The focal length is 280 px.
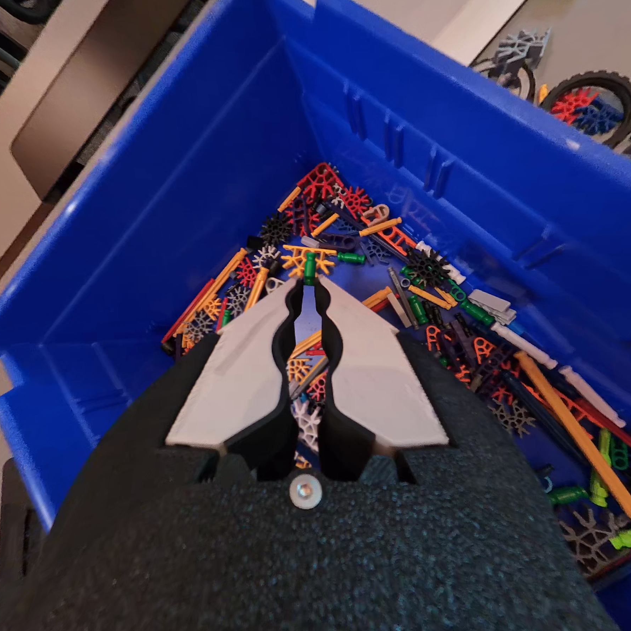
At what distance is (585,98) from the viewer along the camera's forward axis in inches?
5.96

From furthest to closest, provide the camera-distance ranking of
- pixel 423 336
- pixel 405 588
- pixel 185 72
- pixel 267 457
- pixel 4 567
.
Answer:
pixel 4 567, pixel 423 336, pixel 185 72, pixel 267 457, pixel 405 588

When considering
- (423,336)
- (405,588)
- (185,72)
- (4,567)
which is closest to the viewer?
(405,588)

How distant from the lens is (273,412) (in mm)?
70

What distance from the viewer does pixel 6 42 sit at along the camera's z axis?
1.14m

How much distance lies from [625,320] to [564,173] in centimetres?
5.9

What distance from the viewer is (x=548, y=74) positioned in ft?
0.53

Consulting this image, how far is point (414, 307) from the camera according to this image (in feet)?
0.55

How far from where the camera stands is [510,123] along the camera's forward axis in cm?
7.5

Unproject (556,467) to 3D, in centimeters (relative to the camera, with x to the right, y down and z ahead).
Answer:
(12.1, 7.7, 14.7)

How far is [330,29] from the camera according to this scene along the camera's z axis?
0.10 meters

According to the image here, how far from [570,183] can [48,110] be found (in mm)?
444

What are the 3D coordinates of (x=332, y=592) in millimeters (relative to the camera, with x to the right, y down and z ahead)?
(2, 39, 41)

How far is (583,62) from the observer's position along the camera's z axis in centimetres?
15.7

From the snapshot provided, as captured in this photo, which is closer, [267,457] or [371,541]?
[371,541]

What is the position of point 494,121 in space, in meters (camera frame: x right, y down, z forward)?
(0.049, -0.053, 0.078)

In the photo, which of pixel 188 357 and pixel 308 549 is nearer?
pixel 308 549

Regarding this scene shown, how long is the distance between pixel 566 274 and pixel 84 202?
19.1 cm

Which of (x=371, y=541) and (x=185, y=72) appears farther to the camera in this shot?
(x=185, y=72)

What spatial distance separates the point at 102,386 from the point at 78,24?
380 millimetres

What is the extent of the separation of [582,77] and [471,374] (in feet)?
0.54

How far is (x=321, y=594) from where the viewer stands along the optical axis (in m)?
0.04

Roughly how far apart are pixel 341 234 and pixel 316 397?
0.349 ft
